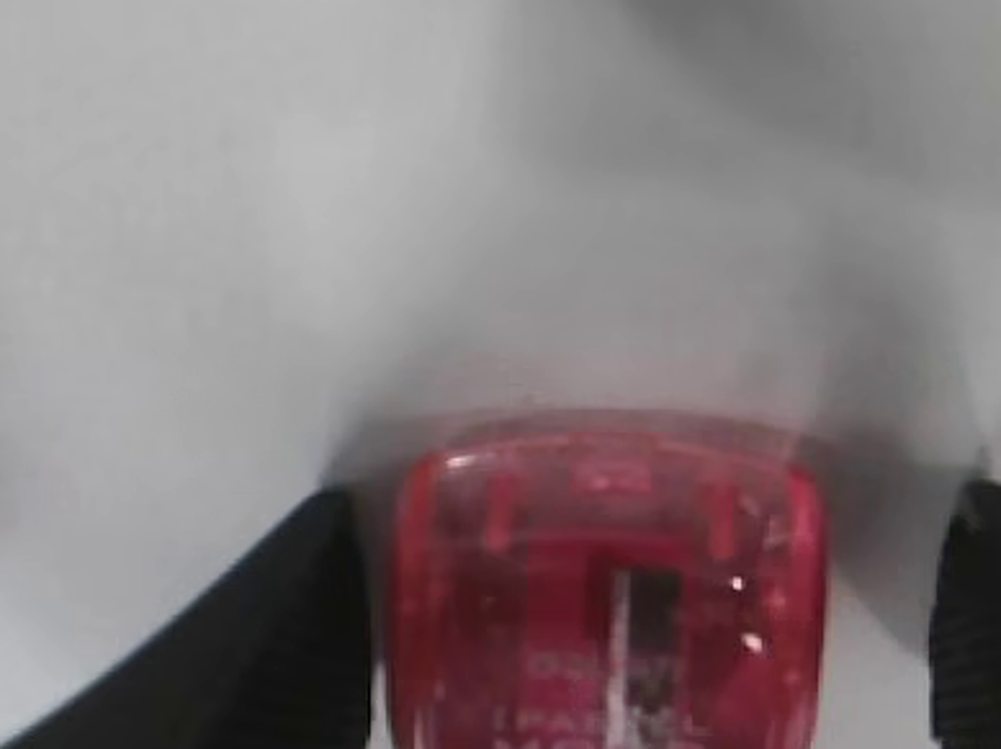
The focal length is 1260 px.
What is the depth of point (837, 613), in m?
0.124
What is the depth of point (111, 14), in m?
0.104
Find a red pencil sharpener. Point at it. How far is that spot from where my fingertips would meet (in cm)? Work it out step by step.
Where the fingertips would meet: at (644, 523), depth: about 12.1 cm
Red pencil sharpener: at (608, 585), depth: about 10.2 cm
Forward = object depth - fingertip depth = 10.2 - 12.1 = -1.9 cm
Right of the fingertips: about -0.3 cm
Down from the fingertips: about 0.1 cm
Distance = sqrt(forward^2 + right^2 + down^2) = sqrt((-1.9)^2 + (-0.3)^2 + 0.1^2) = 1.9 cm
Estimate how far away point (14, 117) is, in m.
0.106
